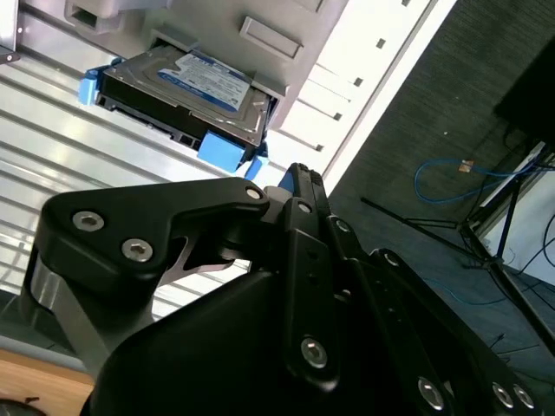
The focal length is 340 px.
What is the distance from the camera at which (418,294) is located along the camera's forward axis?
106mm

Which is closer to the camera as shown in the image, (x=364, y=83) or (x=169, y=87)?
(x=169, y=87)

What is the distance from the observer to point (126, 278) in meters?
0.069

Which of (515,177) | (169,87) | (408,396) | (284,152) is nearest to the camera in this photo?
(408,396)

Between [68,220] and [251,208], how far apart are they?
51mm

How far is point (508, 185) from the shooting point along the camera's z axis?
3.677 feet

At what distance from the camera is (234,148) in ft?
0.702

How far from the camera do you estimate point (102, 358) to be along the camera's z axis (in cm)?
6.6

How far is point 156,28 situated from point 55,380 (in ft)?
2.941

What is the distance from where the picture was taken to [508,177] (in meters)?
1.030

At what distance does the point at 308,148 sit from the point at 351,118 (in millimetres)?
57

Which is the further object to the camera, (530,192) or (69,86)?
(530,192)

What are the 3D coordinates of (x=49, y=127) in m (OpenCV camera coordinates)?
(-0.255, -0.088, 0.381)

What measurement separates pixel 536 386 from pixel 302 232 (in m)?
2.595

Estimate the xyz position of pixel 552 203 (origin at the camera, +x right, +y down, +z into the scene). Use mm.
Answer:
(971, -10, 1193)

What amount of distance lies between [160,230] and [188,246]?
0.019 meters

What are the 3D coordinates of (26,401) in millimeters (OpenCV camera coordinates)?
(-652, 510, 887)

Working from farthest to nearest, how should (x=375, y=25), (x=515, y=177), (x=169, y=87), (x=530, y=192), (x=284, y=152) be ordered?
(x=530, y=192) > (x=515, y=177) > (x=284, y=152) > (x=375, y=25) > (x=169, y=87)

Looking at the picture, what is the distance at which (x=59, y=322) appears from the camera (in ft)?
0.256

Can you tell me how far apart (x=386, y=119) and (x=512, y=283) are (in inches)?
25.75

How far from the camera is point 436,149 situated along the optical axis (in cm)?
125.0

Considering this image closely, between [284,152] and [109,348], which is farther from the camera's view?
[284,152]

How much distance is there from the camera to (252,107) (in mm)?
265
